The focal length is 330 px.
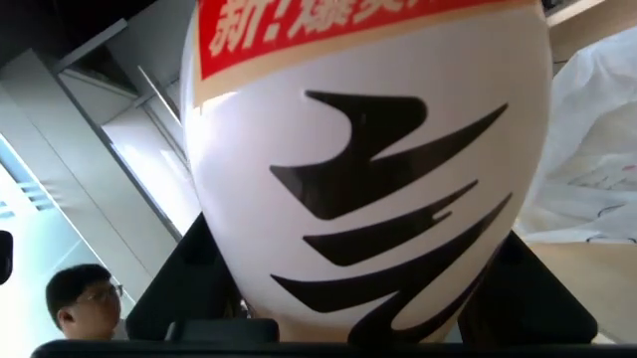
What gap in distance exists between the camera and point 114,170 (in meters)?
2.241

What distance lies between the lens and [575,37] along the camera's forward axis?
2.075 feet

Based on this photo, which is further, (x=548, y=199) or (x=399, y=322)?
(x=548, y=199)

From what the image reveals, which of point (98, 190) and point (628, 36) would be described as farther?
point (98, 190)

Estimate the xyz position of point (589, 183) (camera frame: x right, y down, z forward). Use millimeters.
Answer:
(330, 7, 387)

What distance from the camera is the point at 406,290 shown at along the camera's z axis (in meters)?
0.064

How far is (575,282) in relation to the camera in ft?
0.922

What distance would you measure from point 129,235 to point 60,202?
496mm

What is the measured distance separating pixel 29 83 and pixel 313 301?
2845mm

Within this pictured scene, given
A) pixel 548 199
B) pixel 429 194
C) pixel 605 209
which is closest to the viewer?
pixel 429 194

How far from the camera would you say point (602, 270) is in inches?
10.80

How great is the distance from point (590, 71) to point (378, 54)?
55.5 centimetres

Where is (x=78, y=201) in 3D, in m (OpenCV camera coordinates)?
(-1.645, 0.162, 2.220)

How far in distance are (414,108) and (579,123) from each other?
0.551 m

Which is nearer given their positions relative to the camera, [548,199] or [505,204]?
[505,204]

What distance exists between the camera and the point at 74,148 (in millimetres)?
2199

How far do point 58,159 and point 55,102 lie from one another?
0.379 metres

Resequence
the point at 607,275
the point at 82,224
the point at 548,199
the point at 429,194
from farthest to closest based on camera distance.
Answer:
the point at 82,224, the point at 548,199, the point at 607,275, the point at 429,194

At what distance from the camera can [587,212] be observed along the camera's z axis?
334 millimetres

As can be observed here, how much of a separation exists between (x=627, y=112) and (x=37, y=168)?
2.872 m

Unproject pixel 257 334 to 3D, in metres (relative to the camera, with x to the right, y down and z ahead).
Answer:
(-0.011, 0.030, 0.061)

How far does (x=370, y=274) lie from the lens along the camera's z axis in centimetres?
6.2

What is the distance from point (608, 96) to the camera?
45.2 centimetres
